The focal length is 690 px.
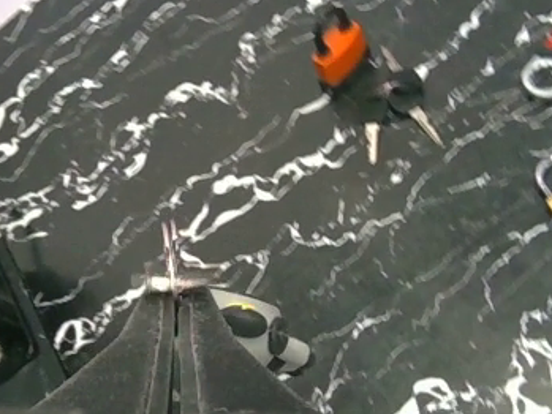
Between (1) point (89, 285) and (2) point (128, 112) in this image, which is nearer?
(1) point (89, 285)

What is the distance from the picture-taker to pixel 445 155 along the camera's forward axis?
496mm

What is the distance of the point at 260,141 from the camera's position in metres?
0.549

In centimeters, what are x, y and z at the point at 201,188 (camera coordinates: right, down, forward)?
(-6.1, -1.5, 54.6)

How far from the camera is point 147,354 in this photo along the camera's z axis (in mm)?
100

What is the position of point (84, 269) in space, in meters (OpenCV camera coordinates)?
(-0.158, 0.051, 0.548)

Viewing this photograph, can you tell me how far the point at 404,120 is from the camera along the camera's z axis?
0.517 meters

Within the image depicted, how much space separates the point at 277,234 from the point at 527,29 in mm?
232

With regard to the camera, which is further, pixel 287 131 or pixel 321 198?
pixel 287 131

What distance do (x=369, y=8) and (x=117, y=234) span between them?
0.276 meters

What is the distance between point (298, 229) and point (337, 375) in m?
0.109

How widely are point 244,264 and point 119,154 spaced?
16.5cm

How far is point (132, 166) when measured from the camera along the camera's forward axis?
57.8cm

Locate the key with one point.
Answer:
[166,264]

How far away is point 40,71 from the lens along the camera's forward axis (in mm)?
666

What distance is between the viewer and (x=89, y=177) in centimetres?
58.7

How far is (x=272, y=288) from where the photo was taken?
1.614 feet

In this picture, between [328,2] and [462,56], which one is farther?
[328,2]
